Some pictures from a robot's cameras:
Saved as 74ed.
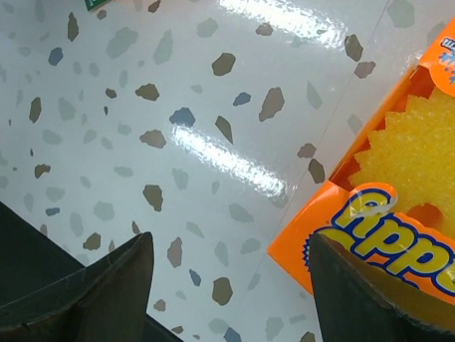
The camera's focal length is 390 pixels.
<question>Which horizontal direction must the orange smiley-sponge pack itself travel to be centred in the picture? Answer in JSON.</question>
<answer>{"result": "left"}</answer>
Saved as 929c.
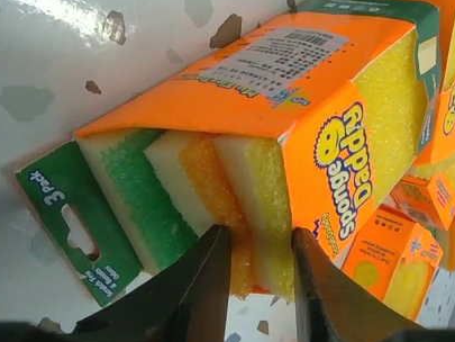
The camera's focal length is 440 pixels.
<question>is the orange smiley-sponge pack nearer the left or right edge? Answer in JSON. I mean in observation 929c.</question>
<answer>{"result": "right"}</answer>
